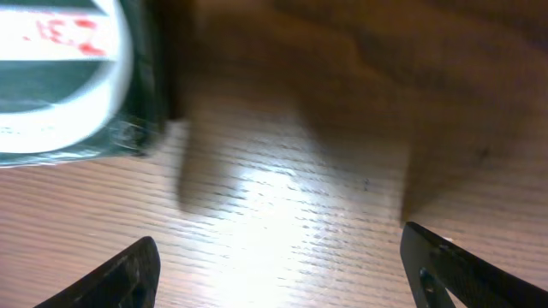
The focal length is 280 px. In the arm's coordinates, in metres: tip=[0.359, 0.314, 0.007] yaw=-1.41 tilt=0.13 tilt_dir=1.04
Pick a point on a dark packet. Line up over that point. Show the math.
Dark packet: pixel (64, 78)
Where the gripper would land: (275, 229)
Gap right in the image ≈ -0.046 m
Gap up in the image ≈ 0.059 m
Image right, in the arm's axes = (cos(yaw), sin(yaw)) = (cos(-1.41), sin(-1.41)) = (0.160, -0.987)
Image up, in the arm's axes = (-sin(yaw), cos(yaw)) = (0.987, 0.160)
Move = gap right * image right + gap up * image up = -0.046 * (0.160, -0.987) + 0.059 * (0.987, 0.160) = (0.051, 0.055) m
New position = tip + move = (0.359, 0.314) + (0.051, 0.055) = (0.410, 0.369) m
Length of the move = sqrt(0.051^2 + 0.055^2) = 0.075 m
Already lined up (within 0.02 m)? 0.075 >= 0.02, so no
